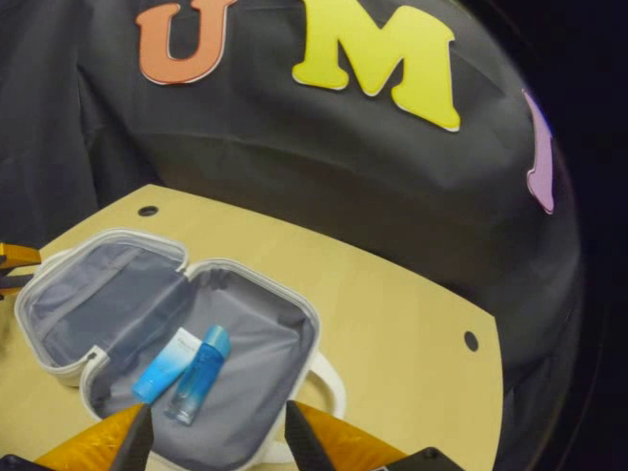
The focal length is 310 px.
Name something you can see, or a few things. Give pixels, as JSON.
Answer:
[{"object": "white-and-blue tube", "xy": [166, 367]}, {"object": "white suitcase", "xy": [260, 330]}, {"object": "wooden table", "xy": [396, 317]}]

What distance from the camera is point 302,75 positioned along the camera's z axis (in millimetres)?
613

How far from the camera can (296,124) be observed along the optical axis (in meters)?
0.679

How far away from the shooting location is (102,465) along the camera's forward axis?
59 millimetres

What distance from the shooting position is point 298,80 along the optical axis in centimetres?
61.9

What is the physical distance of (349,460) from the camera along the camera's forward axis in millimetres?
91

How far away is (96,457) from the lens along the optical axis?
63mm

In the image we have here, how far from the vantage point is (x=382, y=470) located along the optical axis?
0.075 meters

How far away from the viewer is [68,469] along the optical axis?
0.050 metres
